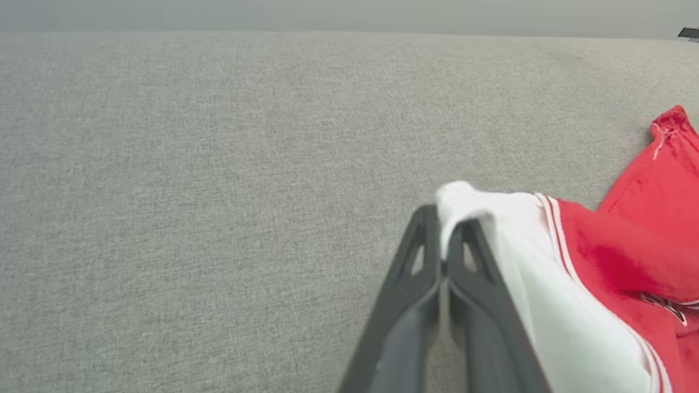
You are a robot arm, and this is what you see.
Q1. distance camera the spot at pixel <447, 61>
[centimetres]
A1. Looks like 39.5 cm.

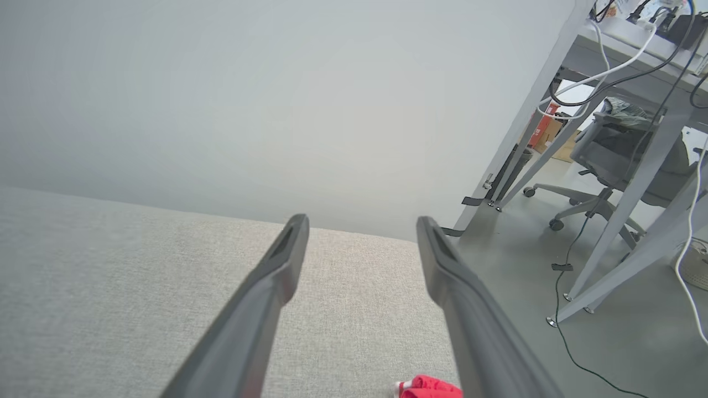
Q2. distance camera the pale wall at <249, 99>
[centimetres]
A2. Looks like 43.7 cm.

